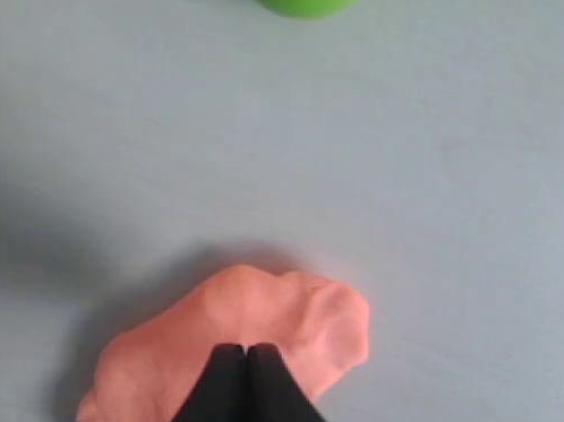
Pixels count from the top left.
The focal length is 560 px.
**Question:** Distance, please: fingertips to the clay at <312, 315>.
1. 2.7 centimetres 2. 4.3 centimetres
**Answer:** 1

